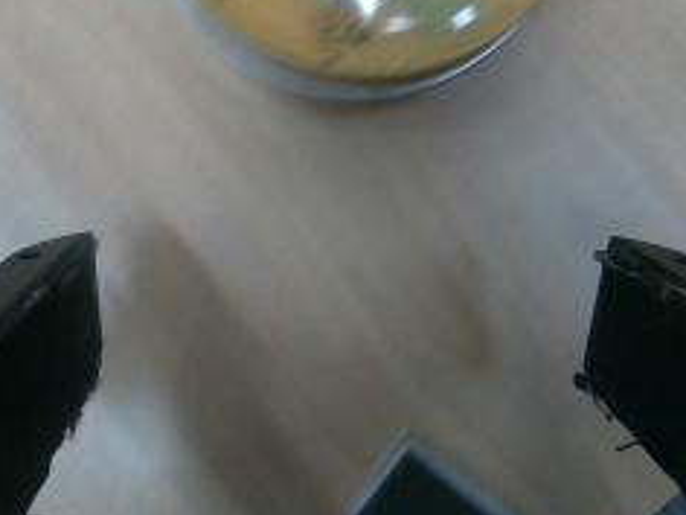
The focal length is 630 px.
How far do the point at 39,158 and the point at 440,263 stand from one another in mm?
78

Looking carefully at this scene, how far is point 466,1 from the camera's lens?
10.0 centimetres

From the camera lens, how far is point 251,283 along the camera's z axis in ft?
0.388

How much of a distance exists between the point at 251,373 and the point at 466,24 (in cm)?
7.1

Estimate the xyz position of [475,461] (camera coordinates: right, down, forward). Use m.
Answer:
(0.025, 0.039, 0.125)

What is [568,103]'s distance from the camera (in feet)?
0.413

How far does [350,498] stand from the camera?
121mm

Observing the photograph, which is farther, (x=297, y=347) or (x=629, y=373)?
(x=297, y=347)

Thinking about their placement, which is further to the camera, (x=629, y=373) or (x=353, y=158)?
(x=353, y=158)

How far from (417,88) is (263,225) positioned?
3.9 centimetres

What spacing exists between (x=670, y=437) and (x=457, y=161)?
6.0 cm

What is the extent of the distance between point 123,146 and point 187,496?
2.63 inches

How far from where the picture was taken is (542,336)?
0.126m

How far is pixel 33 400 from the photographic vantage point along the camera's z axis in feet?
0.238

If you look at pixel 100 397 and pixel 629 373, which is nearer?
pixel 629 373

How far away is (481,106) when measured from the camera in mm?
124

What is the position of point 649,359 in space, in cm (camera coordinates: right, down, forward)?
(4.0, 1.3, 8.8)

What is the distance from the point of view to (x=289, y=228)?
0.119 metres

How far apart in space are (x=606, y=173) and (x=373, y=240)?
0.155ft

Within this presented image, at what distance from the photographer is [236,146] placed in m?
0.117

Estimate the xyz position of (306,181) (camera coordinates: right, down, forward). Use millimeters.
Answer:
(-7, -14, 119)
